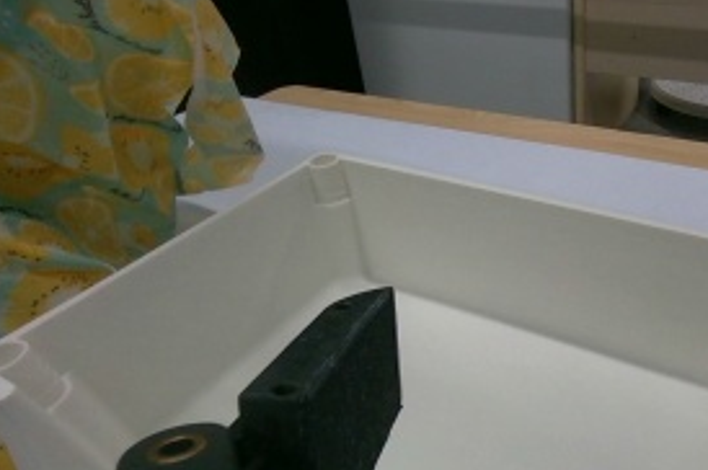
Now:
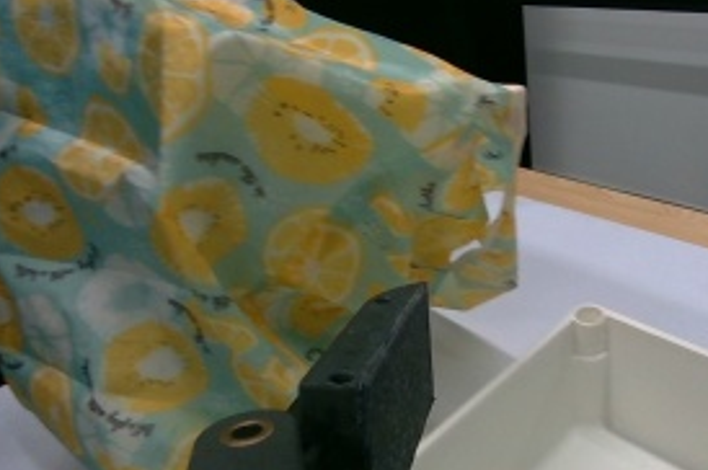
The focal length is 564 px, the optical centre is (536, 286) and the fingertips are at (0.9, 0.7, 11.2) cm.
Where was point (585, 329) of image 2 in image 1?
[318, 173]
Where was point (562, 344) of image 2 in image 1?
[298, 192]
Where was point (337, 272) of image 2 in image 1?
[8, 106]
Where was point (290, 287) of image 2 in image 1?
out of view
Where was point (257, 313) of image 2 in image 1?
out of view
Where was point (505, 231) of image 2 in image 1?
[216, 71]
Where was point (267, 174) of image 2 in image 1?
out of view
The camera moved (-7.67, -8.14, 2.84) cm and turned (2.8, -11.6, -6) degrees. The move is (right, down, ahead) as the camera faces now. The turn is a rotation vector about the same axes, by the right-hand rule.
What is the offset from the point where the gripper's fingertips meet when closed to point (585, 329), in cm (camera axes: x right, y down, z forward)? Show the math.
In image 1: (318, 173)
Lens distortion: small
Corrected for the turn = (318, 173) rotated by (-2.8, 11.6, 6) degrees = (453, 192)
Shift in y = 192 − 329 = -137 px
Pixels from centre = 192 − 286 = -94 px
Depth = (focal length × move down − pixels from centre × move ahead) ÷ shift = (564 × (-8.14) − (-94) × 2.84) ÷ (-137) = (-4590.96 − (-266.96)) ÷ (-137) = -4324 ÷ (-137) = 31.6 cm
Right of the camera = (x − centre x) × depth ÷ focal length = (585 − 536) × 31.6 ÷ 564 = 2.7 cm
Down from the camera = (y − centre y) × depth ÷ focal length = (329 − 286) × 31.6 ÷ 564 = 2.4 cm
Offset = (right, down, depth) − fingertips = (2.7, 2.4, 31.6) − (0.9, 0.7, 11.2) = (1.8, 1.7, 20.4) cm
Between the fingers? no
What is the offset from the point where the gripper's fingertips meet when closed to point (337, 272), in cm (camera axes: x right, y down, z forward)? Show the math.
In image 1: (8, 106)
Lens distortion: small
Corrected for the turn = (8, 106) rotated by (-2.8, 11.6, 6) degrees = (212, 119)
Shift in y = 119 − 272 = -153 px
Pixels from centre = 119 − 286 = -167 px
Depth = (focal length × move down − pixels from centre × move ahead) ÷ shift = (564 × (-8.14) − (-167) × 2.84) ÷ (-153) = (-4590.96 − (-474.28)) ÷ (-153) = -4116.68 ÷ (-153) = 26.9 cm
Right of the camera = (x − centre x) × depth ÷ focal length = (337 − 536) × 26.9 ÷ 564 = -9.5 cm
Down from the camera = (y − centre y) × depth ÷ focal length = (272 − 286) × 26.9 ÷ 564 = -0.7 cm
Offset = (right, down, depth) − fingertips = (-9.5, -0.7, 26.9) − (0.9, 0.7, 11.2) = (-10.4, -1.4, 15.7) cm
Between the fingers? no
